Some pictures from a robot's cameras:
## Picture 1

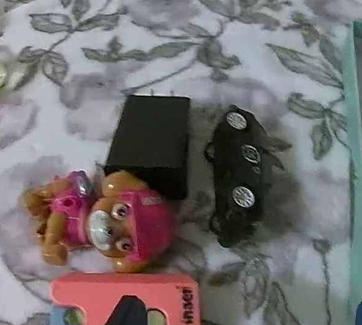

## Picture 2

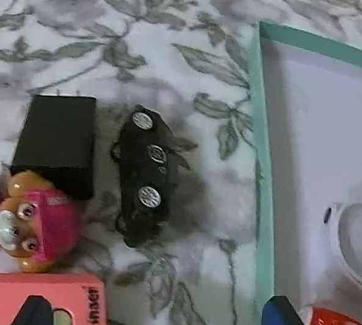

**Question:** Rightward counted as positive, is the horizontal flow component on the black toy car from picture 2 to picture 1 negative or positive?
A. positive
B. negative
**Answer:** A

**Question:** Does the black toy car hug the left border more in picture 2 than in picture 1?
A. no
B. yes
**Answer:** B

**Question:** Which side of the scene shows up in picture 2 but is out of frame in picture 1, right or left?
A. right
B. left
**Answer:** A

